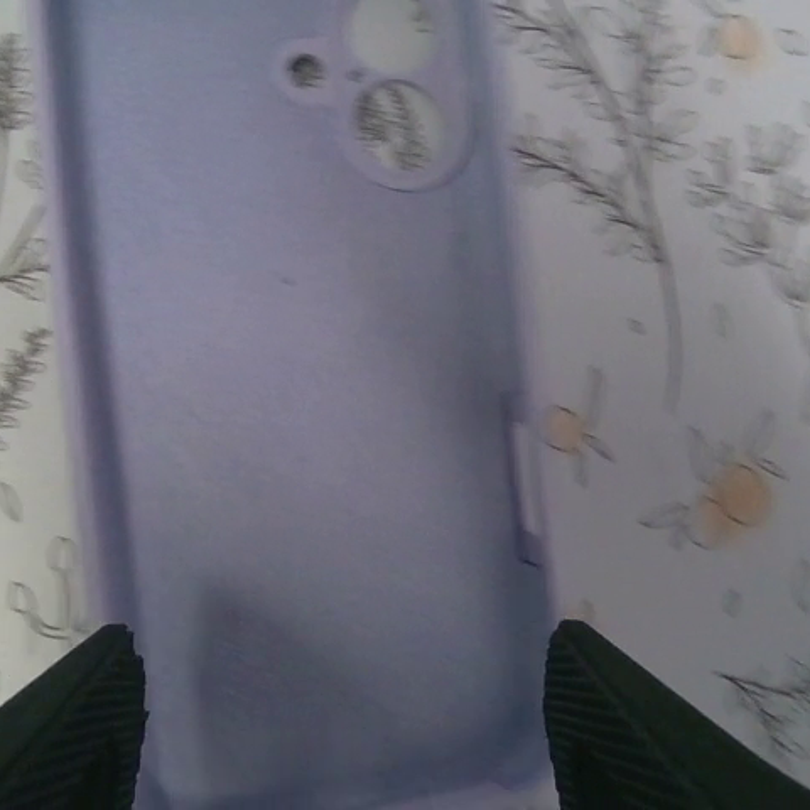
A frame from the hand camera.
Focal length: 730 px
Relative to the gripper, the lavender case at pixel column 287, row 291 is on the left.
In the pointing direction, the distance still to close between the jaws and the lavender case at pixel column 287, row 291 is 48 mm.
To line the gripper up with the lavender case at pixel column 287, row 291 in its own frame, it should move 12 mm to the left and 37 mm up.
